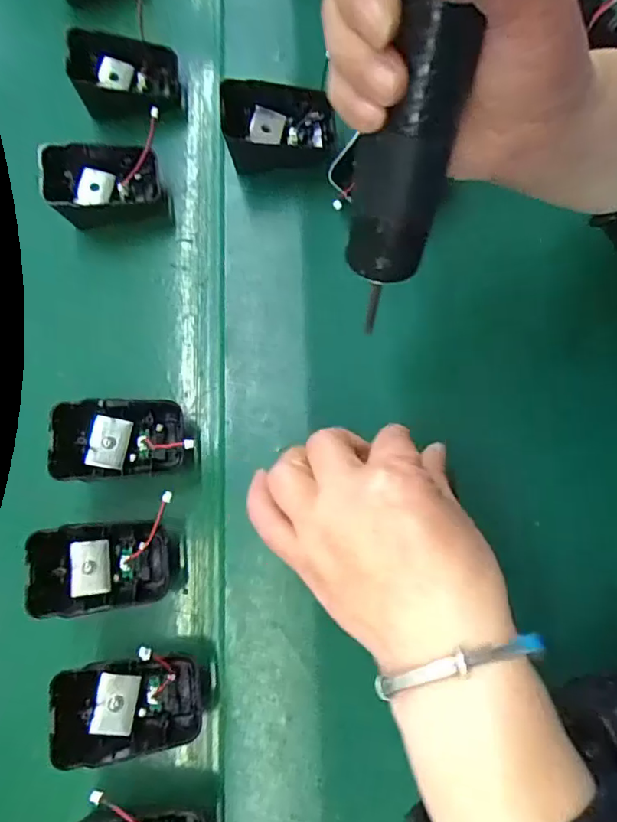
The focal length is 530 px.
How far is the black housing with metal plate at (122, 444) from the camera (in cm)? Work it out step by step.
Edges: (50, 441), (198, 441)
Real span ≈ 8.2 cm
Apparent span = 198 - 50 = 148 px
Distance = focal length × real span / apparent span = 530 × 8.2 / 148 = 29.4 cm
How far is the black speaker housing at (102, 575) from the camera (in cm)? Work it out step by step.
Edges: (28, 574), (181, 566)
Real span ≈ 8.2 cm
Apparent span = √((181 - 28)² + (574 - 566)²) = 153 px
Distance = focal length × real span / apparent span = 530 × 8.2 / 153 = 28.4 cm
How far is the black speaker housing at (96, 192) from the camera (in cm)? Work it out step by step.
Edges: (39, 191), (168, 191)
Real span ≈ 8.1 cm
Apparent span = 168 - 39 = 129 px
Distance = focal length × real span / apparent span = 530 × 8.1 / 129 = 33.3 cm
